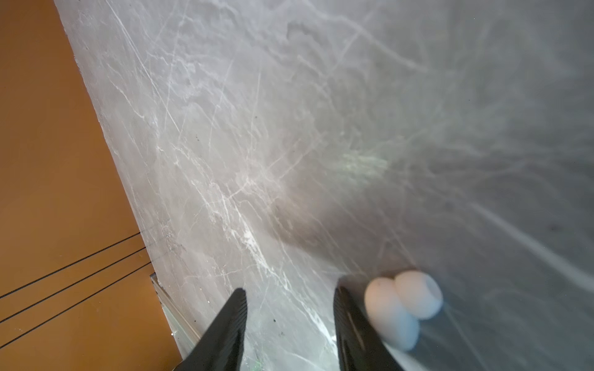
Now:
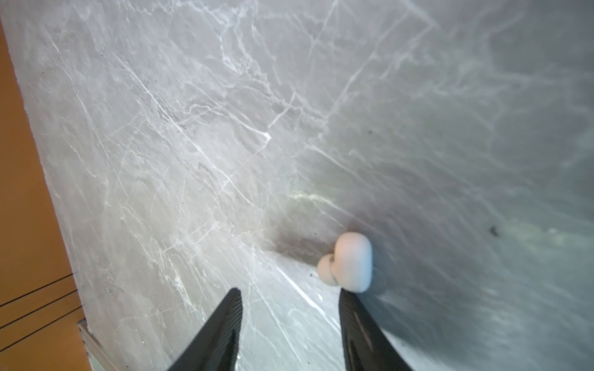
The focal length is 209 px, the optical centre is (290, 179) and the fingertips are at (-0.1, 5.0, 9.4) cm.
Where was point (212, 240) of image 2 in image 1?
[306, 170]
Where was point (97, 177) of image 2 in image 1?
[146, 117]
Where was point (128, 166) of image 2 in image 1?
[176, 86]
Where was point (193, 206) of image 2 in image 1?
[274, 117]
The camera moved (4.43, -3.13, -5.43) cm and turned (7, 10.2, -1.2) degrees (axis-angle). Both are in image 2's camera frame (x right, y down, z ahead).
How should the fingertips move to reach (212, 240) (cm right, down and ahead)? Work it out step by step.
In image 1: (306, 170)
Lens distortion: small
Corrected for the turn = (306, 170) rotated by (-7, -10.2, 1.2) degrees = (269, 196)
Shift in x = 269 - 212 = 57 px
Pixels from centre = 269 - 290 = -21 px
Depth = (focal length * move right - pixels from centre * move ahead) / shift = (209 * 4.43 - (-21) * (-5.43)) / 57 = (925.87 - 114.03) / 57 = 811.84 / 57 = 14.2 cm
Right of the camera ≈ -5.3 cm
Down from the camera ≈ 3.9 cm
Offset = (right, down, depth) - fingertips = (-5.3, 3.9, 14.2) - (-0.1, 5.0, 9.4) = (-5.2, -1.1, 4.8) cm
If I closed now, would that point be between the fingertips? no
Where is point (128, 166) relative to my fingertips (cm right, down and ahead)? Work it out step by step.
In image 1: (176, 86)
Lens distortion: small
Corrected for the turn = (176, 86) rotated by (-7, -10.2, 1.2) degrees = (131, 103)
Shift in y = 103 - 166 = -63 px
Pixels from centre = 103 - 179 = -76 px
Depth = (focal length * move down - pixels from centre * move ahead) / shift = (209 * (-3.13) - (-76) * (-5.43)) / (-63) = (-654.17 - 412.68) / (-63) = -1066.85 / (-63) = 16.9 cm
Right of the camera = (x - centre x) * depth / focal length = (128 - 290) * 16.9 / 209 = -13.1 cm
Down from the camera = (y - centre y) * depth / focal length = (166 - 179) * 16.9 / 209 = -1.1 cm
Offset = (right, down, depth) - fingertips = (-13.1, -1.1, 16.9) - (-0.1, 5.0, 9.4) = (-13.0, -6.1, 7.5) cm
If I closed now, would that point be between the fingertips? no
